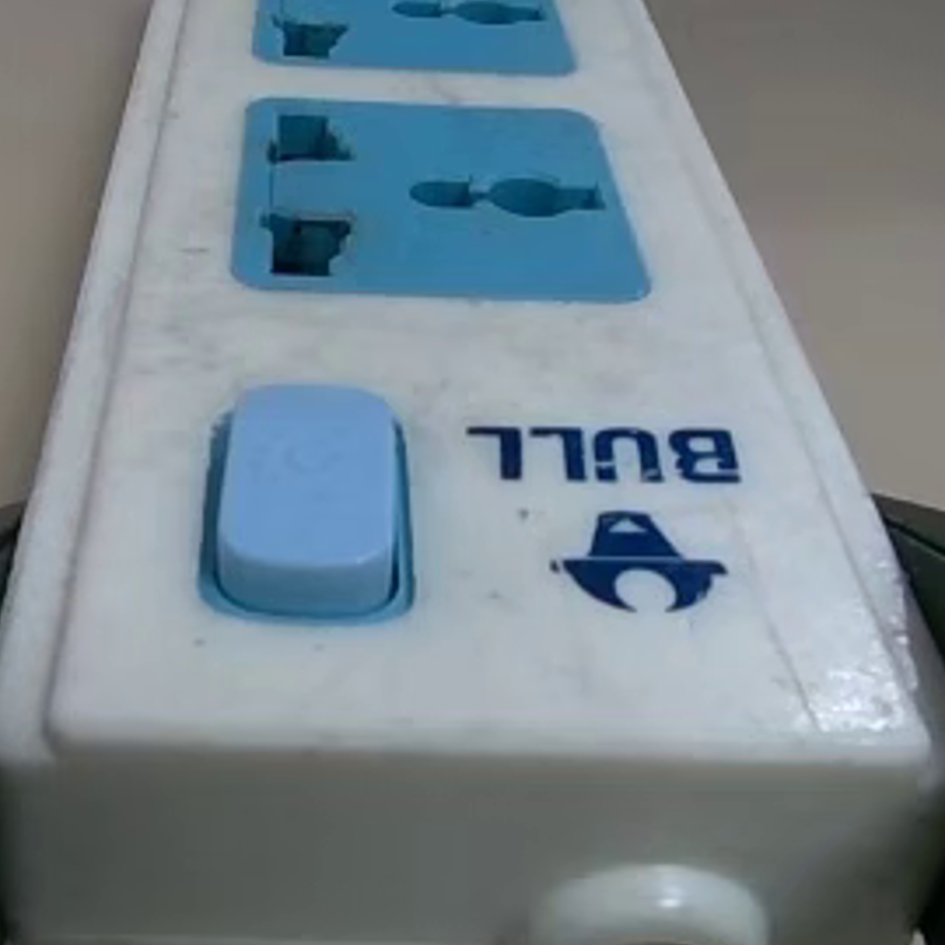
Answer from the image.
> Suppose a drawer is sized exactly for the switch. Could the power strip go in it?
No.
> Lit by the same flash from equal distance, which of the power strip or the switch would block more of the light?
The power strip.
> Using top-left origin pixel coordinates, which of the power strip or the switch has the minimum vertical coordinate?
The switch.
